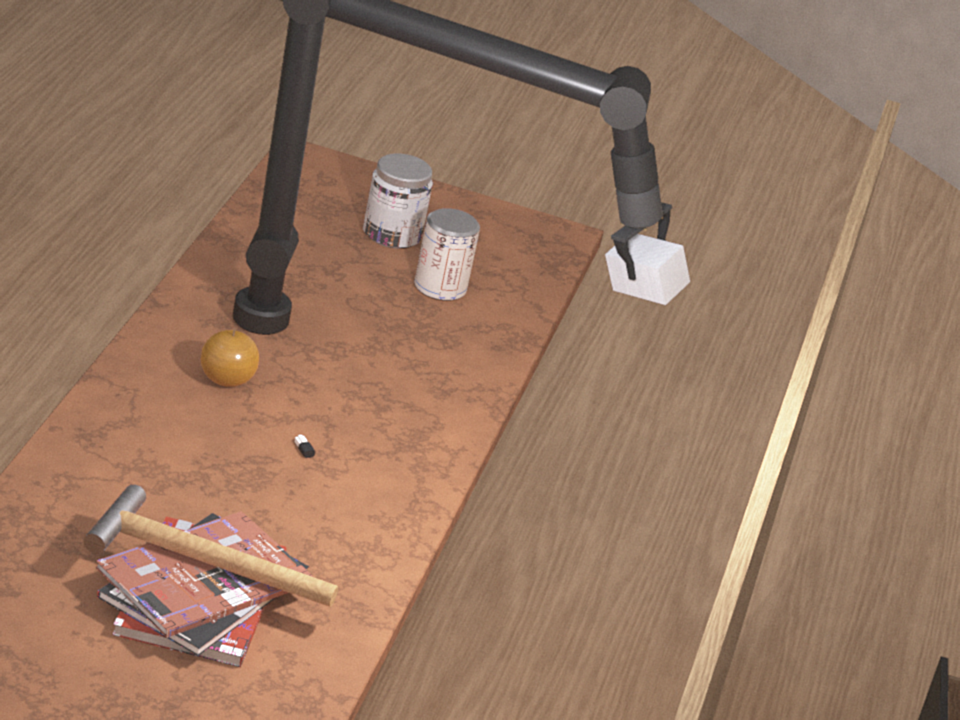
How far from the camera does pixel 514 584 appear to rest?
13.633 ft

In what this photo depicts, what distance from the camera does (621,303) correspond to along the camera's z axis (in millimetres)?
4983

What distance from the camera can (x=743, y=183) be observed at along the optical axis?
5.512m

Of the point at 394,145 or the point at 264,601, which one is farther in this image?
the point at 394,145

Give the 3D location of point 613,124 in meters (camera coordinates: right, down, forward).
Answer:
(0.164, -0.290, 3.145)

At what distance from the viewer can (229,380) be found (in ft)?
10.605

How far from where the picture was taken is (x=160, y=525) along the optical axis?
2890mm

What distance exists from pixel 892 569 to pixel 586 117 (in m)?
1.611

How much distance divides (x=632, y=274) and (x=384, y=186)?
0.488 m

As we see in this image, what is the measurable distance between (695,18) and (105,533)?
3.623 meters

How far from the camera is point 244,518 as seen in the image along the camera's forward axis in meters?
2.973

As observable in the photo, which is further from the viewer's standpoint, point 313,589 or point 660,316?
point 660,316

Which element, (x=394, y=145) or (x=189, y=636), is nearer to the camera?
(x=189, y=636)

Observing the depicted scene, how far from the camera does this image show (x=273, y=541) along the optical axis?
294.6 cm

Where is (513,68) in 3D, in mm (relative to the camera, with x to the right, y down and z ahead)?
(41, -358, 3139)

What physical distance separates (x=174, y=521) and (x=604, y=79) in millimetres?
755

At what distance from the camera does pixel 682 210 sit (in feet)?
17.570

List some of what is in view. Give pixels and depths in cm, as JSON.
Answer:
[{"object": "plug", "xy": [305, 447], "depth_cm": 315.9}, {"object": "hammer", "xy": [199, 549], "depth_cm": 287.5}]
